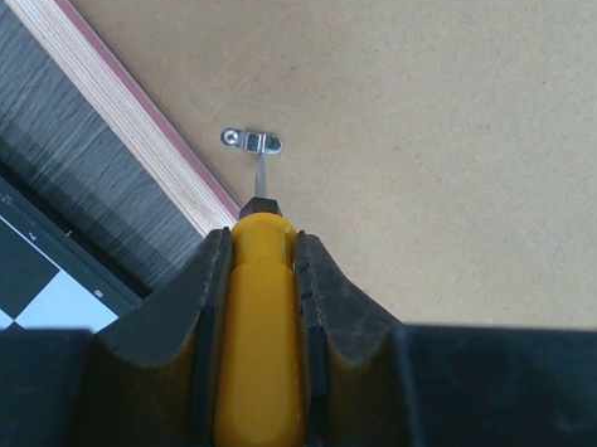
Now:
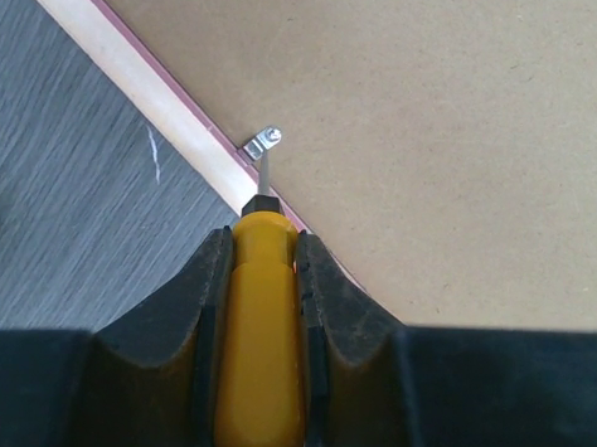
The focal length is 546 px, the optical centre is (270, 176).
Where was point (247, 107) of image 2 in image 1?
[475, 237]
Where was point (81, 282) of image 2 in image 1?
hidden
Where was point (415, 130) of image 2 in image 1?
out of view
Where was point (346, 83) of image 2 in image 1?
[582, 233]
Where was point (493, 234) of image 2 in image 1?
out of view
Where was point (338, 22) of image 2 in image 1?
[592, 175]
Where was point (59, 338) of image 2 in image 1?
on the gripper
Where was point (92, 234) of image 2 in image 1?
hidden
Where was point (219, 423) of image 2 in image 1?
on the gripper
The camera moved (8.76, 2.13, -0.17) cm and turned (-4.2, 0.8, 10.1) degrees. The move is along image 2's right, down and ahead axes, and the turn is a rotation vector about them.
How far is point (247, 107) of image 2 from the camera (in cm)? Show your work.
Match in image 1: (475, 237)
Lens distortion: small
Corrected for the turn = (475, 237) rotated by (4.2, -0.8, -10.1) degrees = (470, 161)
Disparity in x = 470 - 247 = 223 px
Pixels from centre = 470 - 270 = 200 px
Depth = (focal length * move right - pixels from centre * move ahead) / disparity = (546 * 8.76 - 200 * (-0.17)) / 223 = (4782.96 - (-34)) / 223 = 4816.96 / 223 = 21.6 cm
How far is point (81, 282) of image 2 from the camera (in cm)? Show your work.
Match in image 1: hidden, so can't triangulate
Depth by eye: about 25.9 cm
